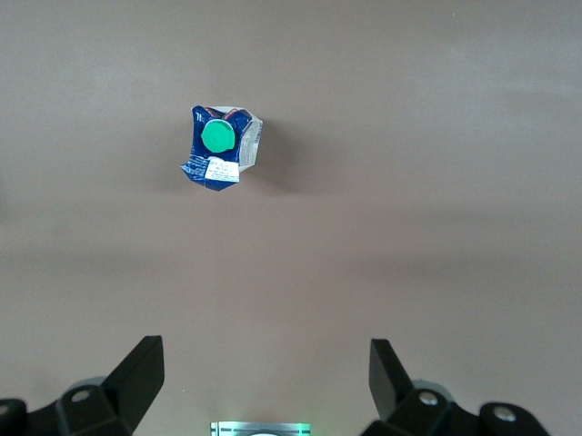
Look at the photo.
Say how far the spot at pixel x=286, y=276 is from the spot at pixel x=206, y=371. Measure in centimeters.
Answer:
24.2 cm
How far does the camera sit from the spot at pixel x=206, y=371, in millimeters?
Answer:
646 mm
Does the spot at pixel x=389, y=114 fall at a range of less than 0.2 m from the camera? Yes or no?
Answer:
no
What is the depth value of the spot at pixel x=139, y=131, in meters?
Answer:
0.540 m
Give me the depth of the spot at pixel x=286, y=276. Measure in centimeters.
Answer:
59.9 cm
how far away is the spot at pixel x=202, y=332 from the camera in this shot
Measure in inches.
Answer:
24.7 in
